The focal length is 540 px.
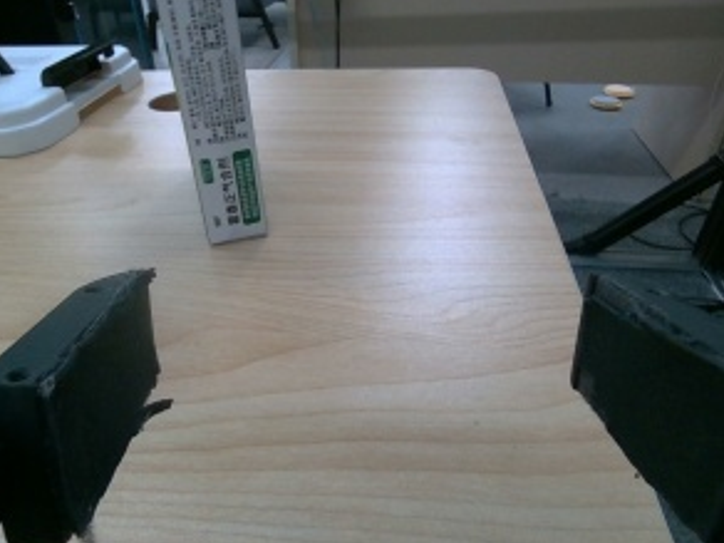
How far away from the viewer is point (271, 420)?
0.548 ft

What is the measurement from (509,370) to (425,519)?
0.206ft

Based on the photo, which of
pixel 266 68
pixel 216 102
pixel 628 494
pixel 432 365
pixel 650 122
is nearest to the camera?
pixel 628 494

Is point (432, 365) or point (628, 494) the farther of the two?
point (432, 365)

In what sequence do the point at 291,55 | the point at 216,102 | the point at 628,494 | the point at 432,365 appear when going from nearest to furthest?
the point at 628,494
the point at 432,365
the point at 216,102
the point at 291,55

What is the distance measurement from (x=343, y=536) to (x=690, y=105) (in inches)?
72.43

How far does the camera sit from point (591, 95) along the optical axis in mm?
2276

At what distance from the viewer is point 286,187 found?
0.294 meters

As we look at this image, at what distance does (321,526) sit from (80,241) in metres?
0.185

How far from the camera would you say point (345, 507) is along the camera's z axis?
0.144 m

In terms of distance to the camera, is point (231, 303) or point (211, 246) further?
point (211, 246)

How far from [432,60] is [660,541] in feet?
4.763

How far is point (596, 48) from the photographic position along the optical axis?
1.399 metres

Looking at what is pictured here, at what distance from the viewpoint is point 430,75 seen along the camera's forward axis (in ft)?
1.509

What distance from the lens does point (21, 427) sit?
6.1 cm

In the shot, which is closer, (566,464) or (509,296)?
(566,464)

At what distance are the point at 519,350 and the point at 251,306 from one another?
0.101 metres

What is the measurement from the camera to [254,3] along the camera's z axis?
8.902 ft

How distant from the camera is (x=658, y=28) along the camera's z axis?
1.365 m

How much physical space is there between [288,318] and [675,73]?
1553 mm

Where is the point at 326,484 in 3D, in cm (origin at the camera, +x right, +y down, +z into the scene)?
(-1.0, 5.9, 14.9)

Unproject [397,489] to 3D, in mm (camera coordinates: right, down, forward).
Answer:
(10, 60, 149)

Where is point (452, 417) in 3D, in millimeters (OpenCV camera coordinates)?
(28, 45, 169)
